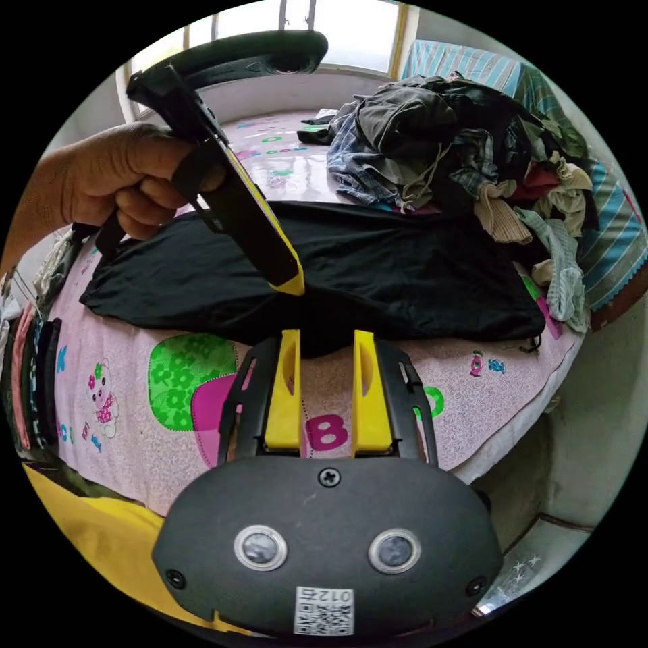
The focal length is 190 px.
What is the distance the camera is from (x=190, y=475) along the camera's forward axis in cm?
13.2

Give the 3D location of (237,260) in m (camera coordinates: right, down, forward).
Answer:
(-0.119, -0.092, 0.229)

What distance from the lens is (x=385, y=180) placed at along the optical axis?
0.997 ft

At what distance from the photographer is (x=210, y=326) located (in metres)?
0.19

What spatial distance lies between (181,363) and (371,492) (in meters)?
0.23

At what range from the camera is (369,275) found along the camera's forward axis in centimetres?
23.2

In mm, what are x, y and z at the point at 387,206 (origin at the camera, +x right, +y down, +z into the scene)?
(120, -236, 310)

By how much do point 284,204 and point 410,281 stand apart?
0.23 m

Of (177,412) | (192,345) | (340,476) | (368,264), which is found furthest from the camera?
(368,264)

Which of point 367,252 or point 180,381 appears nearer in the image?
point 180,381

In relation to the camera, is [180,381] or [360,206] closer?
[180,381]

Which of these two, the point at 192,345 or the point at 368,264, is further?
the point at 368,264

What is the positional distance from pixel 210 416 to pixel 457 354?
29.7 centimetres

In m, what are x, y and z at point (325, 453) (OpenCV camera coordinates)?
(0.000, 0.119, 0.159)

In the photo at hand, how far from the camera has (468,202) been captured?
28.5 cm

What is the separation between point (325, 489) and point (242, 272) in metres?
0.24

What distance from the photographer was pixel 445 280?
23.8cm

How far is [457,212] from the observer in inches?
11.80

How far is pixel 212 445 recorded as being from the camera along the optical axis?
0.15 m

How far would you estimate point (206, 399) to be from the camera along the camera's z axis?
17.0cm

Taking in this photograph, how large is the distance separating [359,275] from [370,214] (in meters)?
0.13

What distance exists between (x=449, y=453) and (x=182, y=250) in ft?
1.48

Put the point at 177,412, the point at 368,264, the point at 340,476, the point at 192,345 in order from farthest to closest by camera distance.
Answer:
the point at 368,264, the point at 192,345, the point at 177,412, the point at 340,476
